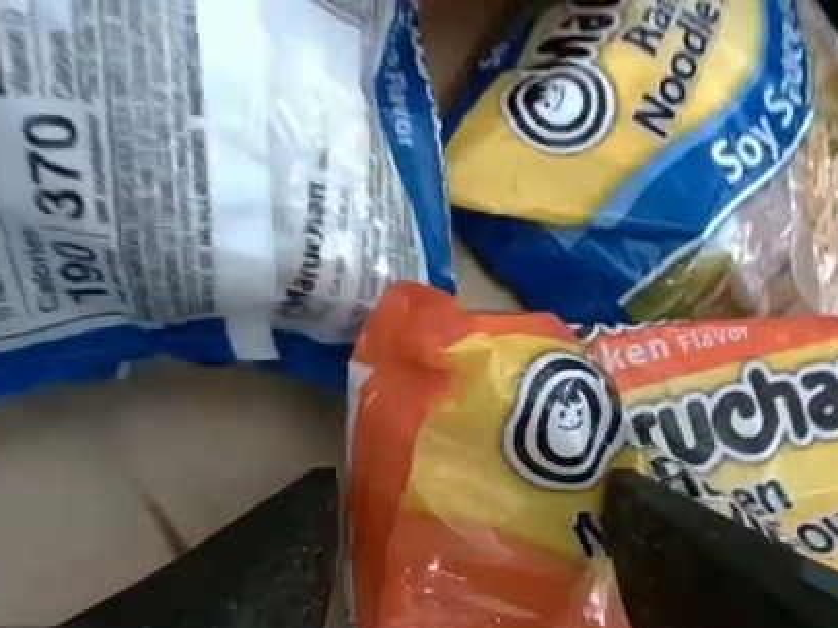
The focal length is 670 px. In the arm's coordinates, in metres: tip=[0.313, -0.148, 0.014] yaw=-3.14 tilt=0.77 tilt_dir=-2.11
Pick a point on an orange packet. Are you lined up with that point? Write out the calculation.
Orange packet: at (495, 567)
Where the gripper would land if lowered vertically: (468, 493)
Error right in the image: about 0.001 m
Error up in the image: about -0.011 m
Image right, in the arm's axes = (cos(yaw), sin(yaw)) = (cos(-3.14), sin(-3.14)) = (-1.000, -0.002)
Image up, in the arm's axes = (-sin(yaw), cos(yaw)) = (0.002, -1.000)
Move = error right * image right + error up * image up = 0.001 * (-1.000, -0.002) + (-0.011) * (0.002, -1.000) = (-0.001, 0.011) m
Goal = tip + move = (0.313, -0.148) + (-0.001, 0.011) = (0.312, -0.137) m
Distance to move = sqrt((-0.001)^2 + 0.011^2) = 0.011 m
Lined up (within 0.02 m)? 0.011 < 0.02, so yes
